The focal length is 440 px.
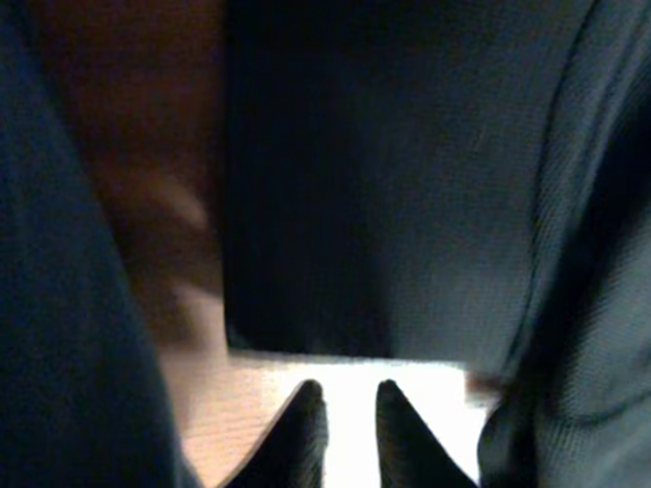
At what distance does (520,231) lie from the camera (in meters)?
0.100

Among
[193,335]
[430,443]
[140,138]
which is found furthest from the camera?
[193,335]

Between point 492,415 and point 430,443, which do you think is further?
point 492,415

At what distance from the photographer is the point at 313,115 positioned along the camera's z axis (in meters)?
0.085

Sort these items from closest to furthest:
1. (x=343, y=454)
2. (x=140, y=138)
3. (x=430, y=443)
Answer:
(x=430, y=443) < (x=140, y=138) < (x=343, y=454)

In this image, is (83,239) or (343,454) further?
(343,454)

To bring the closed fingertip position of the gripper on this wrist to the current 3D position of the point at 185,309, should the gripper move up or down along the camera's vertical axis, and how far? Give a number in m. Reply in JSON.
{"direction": "up", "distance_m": 0.019}

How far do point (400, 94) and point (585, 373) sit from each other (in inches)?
3.46

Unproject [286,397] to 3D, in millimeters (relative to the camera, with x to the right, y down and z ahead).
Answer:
(-10, 41, 117)

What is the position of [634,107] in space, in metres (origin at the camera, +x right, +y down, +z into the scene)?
(0.067, -0.030, 0.091)

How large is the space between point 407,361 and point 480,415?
1.26 inches

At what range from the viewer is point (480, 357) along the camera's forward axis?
11.3cm

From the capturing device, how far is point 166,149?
8.6 cm

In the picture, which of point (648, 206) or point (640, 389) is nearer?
point (648, 206)

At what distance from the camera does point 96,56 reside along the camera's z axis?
0.255 ft

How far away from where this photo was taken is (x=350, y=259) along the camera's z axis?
0.099m

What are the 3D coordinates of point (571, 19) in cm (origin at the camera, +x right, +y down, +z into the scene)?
(4.7, -4.3, 8.1)

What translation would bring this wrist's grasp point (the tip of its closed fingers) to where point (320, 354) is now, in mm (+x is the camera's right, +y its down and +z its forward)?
(-6, -6, 15)

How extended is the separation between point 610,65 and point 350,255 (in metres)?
0.066

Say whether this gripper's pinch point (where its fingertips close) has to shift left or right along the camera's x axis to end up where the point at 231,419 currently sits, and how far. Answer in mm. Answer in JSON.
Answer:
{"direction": "left", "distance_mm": 30}

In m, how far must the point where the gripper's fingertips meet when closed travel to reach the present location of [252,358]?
0.026

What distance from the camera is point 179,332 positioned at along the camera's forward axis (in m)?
0.105

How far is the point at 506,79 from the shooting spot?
0.085 m

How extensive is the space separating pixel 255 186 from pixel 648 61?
0.276 ft

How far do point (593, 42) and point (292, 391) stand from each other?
0.342 ft

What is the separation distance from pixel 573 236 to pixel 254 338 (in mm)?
80

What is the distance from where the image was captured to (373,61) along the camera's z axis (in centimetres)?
8.2
